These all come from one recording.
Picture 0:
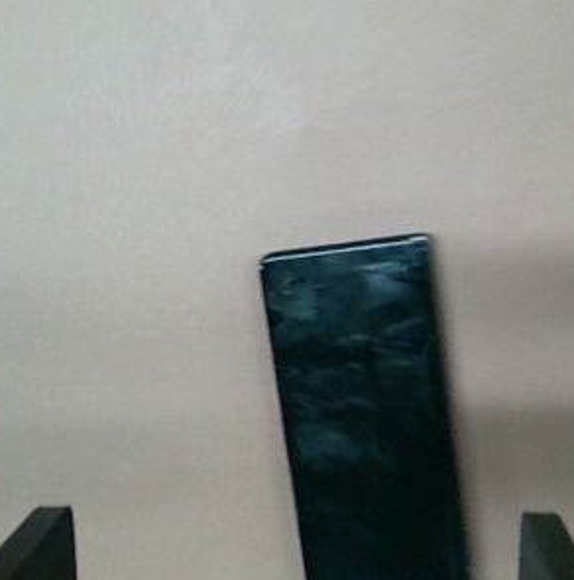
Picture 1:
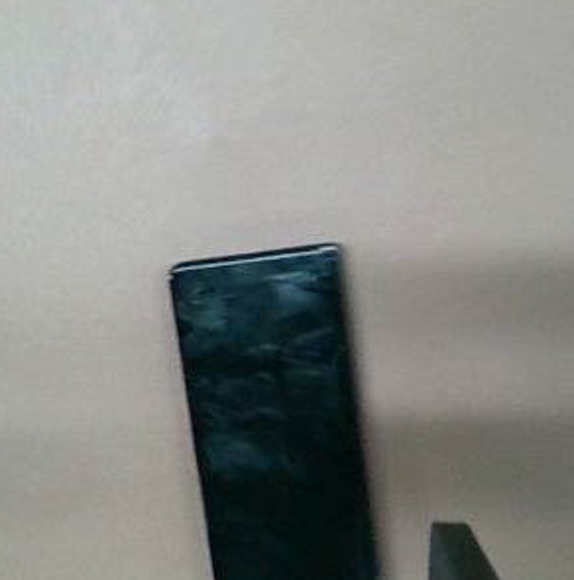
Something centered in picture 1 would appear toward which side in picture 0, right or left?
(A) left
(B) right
B

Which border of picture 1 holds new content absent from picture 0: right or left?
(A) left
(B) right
B

